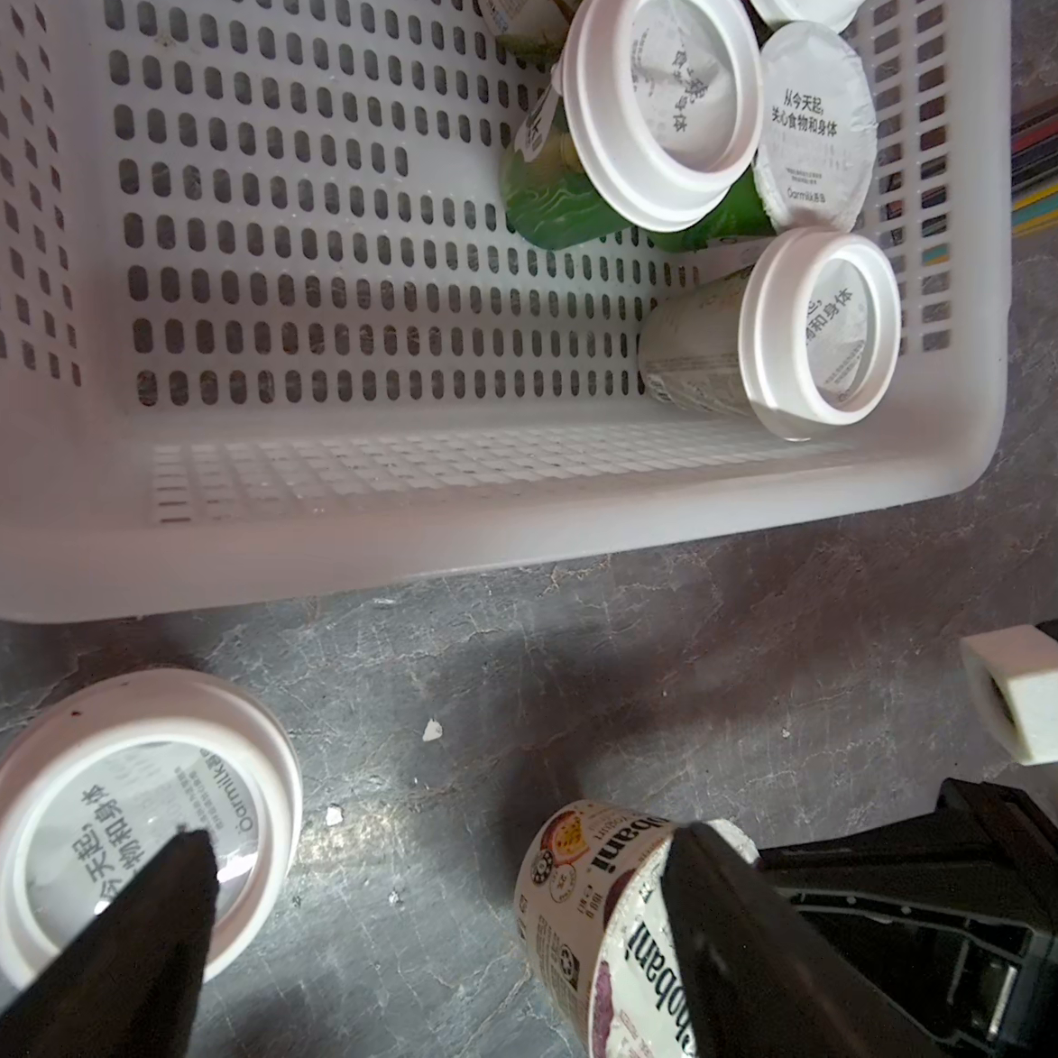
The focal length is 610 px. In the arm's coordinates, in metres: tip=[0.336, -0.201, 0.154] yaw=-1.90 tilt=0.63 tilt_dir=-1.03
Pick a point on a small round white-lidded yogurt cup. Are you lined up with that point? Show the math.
Small round white-lidded yogurt cup: pixel (156, 755)
Going straight down, the gripper lands at: (278, 658)
Error right in the image ≈ -0.041 m
Error up in the image ≈ -0.003 m
Image right, in the arm's axes = (cos(yaw), sin(yaw)) = (cos(-1.90), sin(-1.90)) = (-0.323, -0.946)
Image up, in the arm's axes = (-sin(yaw), cos(yaw)) = (0.946, -0.323)
Move = error right × image right + error up × image up = -0.041 × (-0.323, -0.946) + (-0.003) × (0.946, -0.323) = (0.010, 0.040) m
Target = tip + move = (0.336, -0.201) + (0.010, 0.040) = (0.346, -0.161) m
Distance to move = √(0.010² + 0.040²) = 0.041 m
Lined up (within 0.02 m)? 0.041 ≥ 0.02, so no
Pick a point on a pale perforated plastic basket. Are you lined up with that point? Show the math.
Pale perforated plastic basket: pixel (174, 349)
Going straight down, the gripper lands at: (278, 658)
Error right in the image ≈ -0.036 m
Error up in the image ≈ 0.102 m
Image right, in the arm's axes = (cos(yaw), sin(yaw)) = (cos(-1.90), sin(-1.90)) = (-0.323, -0.946)
Image up, in the arm's axes = (-sin(yaw), cos(yaw)) = (0.946, -0.323)
Move = error right × image right + error up × image up = -0.036 × (-0.323, -0.946) + 0.102 × (0.946, -0.323) = (0.108, 0.001) m
Target = tip + move = (0.336, -0.201) + (0.108, 0.001) = (0.444, -0.200) m
Distance to move = √(0.108² + 0.001²) = 0.108 m
Lined up (within 0.02 m)? 0.108 ≥ 0.02, so no
